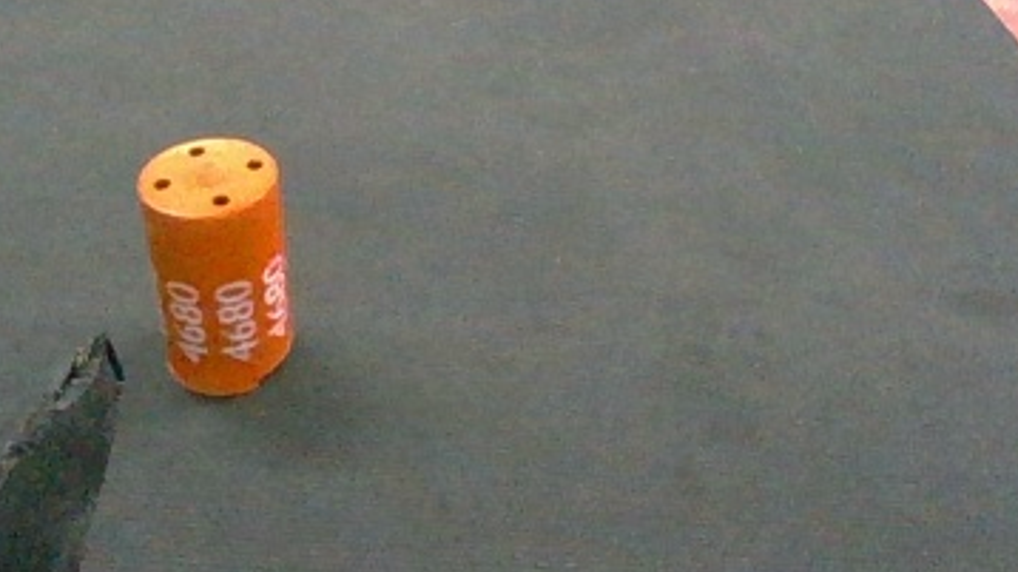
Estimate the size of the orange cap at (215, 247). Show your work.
Real size ≈ 8.8 cm
Edges: (202, 139), (234, 393)
Apparent size = √((234 - 202)² + (393 - 139)²) = 256 px
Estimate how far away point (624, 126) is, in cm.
56.6
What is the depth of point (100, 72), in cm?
60.2
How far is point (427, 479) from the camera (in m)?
0.37
